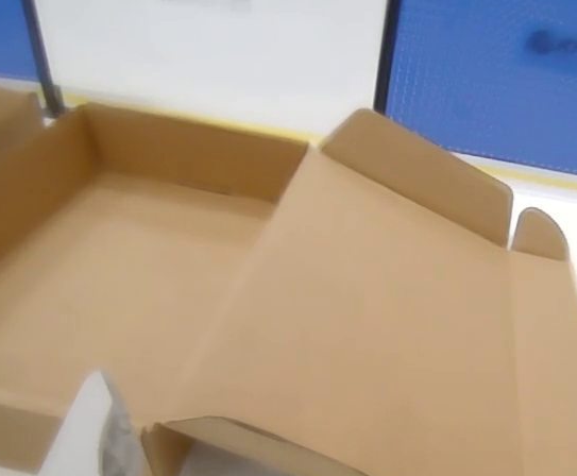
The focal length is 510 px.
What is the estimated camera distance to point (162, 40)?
98.37 inches

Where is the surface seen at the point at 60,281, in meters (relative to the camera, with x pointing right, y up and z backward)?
(-0.171, -0.034, -0.423)

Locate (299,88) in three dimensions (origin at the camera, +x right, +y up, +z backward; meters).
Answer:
(0.053, 0.647, -2.457)

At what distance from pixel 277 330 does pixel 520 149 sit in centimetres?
237.6

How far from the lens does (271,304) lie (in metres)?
0.32

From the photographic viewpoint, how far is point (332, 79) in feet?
7.85

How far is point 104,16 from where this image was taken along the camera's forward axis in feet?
8.22

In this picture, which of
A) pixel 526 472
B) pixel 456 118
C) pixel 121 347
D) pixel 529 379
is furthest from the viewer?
pixel 456 118

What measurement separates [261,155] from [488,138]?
211.5 cm

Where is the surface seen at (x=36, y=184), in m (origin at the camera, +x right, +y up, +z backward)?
(-0.203, 0.041, -0.475)

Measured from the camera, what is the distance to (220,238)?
47.5cm

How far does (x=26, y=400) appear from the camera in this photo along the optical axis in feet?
0.82

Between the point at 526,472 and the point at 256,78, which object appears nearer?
the point at 526,472

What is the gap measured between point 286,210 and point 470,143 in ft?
7.27

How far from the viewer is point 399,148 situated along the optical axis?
47.1 centimetres

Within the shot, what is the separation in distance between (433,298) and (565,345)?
0.12 m

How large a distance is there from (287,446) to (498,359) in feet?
0.64

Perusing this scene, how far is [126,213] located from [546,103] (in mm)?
2210

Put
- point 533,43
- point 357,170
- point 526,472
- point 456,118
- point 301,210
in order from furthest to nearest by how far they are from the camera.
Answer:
point 456,118 → point 533,43 → point 357,170 → point 301,210 → point 526,472

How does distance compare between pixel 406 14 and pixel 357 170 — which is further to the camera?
pixel 406 14

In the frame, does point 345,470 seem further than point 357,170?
No

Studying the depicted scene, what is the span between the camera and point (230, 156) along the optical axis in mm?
517

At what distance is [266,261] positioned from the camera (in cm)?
34.3
